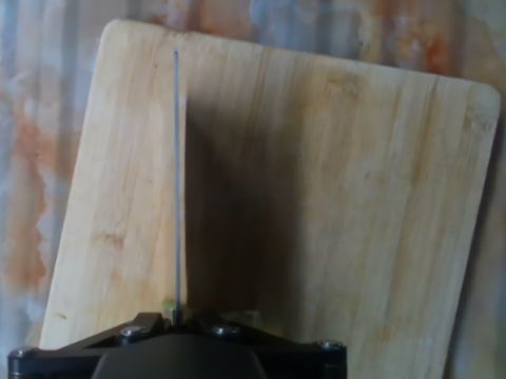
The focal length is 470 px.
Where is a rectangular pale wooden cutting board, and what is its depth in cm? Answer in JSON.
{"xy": [338, 145], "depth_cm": 27.8}
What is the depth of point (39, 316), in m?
0.308
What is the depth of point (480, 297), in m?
0.290
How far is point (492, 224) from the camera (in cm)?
28.9
